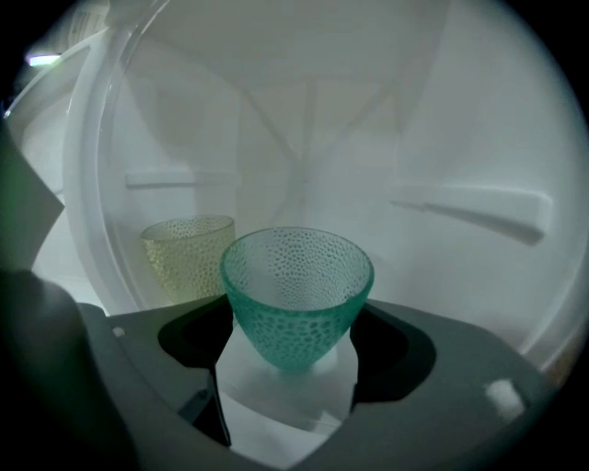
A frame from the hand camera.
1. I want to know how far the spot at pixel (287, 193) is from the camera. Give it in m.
roughly 0.181 m
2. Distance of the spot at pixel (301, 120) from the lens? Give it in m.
roughly 0.144 m
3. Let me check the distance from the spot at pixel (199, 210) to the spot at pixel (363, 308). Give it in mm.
roughly 189 mm
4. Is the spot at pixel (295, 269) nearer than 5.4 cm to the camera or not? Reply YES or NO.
NO
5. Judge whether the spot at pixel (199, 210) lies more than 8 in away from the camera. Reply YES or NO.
NO
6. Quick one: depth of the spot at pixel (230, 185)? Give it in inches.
roughly 7.3 in
